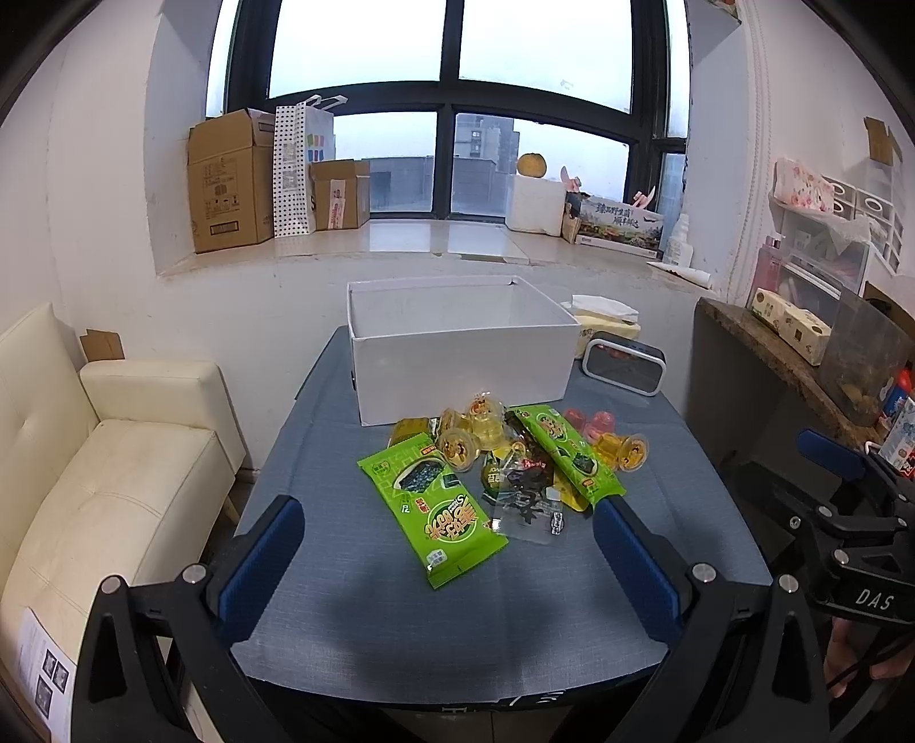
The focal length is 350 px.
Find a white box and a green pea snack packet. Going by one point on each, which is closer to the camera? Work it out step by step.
White box: pixel (440, 342), depth ≈ 37.9 cm
Green pea snack packet: pixel (443, 522), depth ≈ 29.7 cm
Compare the depths: 29.7 < 37.9
Answer: green pea snack packet
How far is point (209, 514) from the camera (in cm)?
70.2
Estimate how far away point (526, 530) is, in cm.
31.2
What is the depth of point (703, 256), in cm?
73.5
